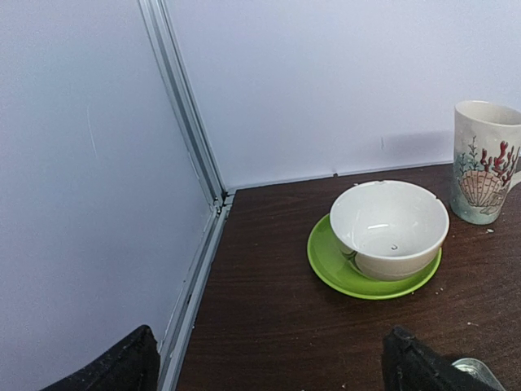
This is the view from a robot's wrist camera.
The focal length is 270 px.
What's the vertical misalignment between the gripper heading and the shell-print mug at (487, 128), seen in the wrist cam, in millimeters? Roughly is fine. up: 70 mm
In 3D, how far are the fingertips from the green saucer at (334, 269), in millimeters? Roughly is fine. 199 mm
How deep is the white bowl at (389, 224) relative to the fingertips, in the gripper's pointing direction, in millimeters? Roughly is fine. 193 mm
Determine if the white bowl is positioned left of the end effector. Answer yes or no. no
In order to align with the shell-print mug, should the arm translate left or right? right
Estimate how much forward motion is left before the fingertips come level with the shell-print mug. I need it in millimeters. Roughly is fine. 164 mm
